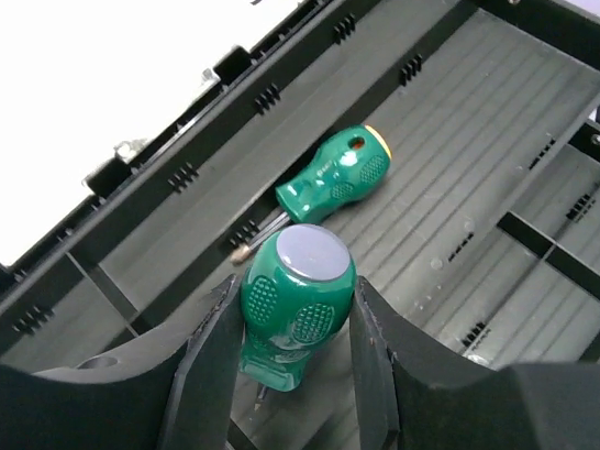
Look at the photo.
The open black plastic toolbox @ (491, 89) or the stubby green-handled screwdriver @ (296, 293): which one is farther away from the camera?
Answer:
open black plastic toolbox
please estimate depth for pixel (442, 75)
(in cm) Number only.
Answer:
25.2
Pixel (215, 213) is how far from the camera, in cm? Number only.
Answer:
24.0
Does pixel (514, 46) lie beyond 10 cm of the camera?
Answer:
yes
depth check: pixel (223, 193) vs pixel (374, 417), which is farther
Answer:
pixel (223, 193)
